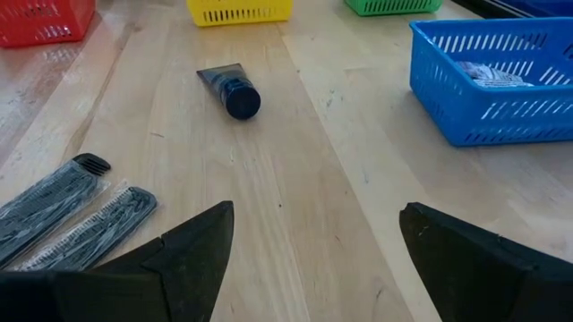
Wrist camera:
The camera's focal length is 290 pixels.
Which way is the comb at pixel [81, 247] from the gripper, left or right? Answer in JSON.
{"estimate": "left"}

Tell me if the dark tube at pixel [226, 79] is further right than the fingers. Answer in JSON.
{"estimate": false}

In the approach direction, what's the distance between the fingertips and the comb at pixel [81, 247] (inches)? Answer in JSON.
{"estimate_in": 1.4}

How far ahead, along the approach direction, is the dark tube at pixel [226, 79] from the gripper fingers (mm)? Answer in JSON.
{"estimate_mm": 163}

